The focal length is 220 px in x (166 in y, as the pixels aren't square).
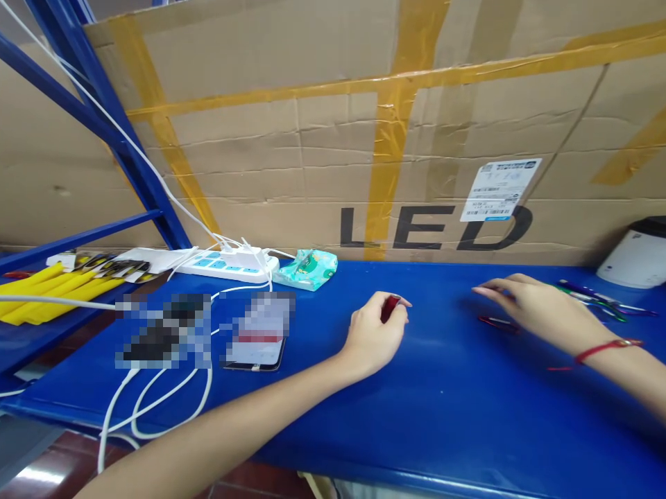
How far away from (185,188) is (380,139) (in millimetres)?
382

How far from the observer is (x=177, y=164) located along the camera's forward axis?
37.5cm

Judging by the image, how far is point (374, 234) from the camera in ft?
1.572

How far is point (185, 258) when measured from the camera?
43.9cm

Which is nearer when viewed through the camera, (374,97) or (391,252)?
(374,97)

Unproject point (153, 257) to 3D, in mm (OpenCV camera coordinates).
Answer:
(-427, 26, 459)

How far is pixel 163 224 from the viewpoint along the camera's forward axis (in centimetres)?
44.0

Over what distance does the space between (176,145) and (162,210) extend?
0.172 metres

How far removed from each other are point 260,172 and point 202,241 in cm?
27.3

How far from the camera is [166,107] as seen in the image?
0.323 m

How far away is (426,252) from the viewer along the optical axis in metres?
0.506

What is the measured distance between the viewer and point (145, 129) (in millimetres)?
338

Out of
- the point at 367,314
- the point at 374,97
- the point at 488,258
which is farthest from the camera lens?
the point at 488,258

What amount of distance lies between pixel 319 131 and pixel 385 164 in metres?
0.127

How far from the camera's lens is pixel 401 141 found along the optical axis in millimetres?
358

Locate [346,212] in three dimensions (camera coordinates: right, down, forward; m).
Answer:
(0.025, -0.099, 0.446)

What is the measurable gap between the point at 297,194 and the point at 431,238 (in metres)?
0.295

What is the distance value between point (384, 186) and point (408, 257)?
215 millimetres

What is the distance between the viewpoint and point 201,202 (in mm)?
431

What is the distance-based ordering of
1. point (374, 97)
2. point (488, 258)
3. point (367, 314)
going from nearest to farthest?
point (367, 314)
point (374, 97)
point (488, 258)

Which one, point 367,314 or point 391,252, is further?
point 391,252

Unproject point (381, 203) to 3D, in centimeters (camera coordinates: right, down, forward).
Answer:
(8.8, -11.5, 43.3)
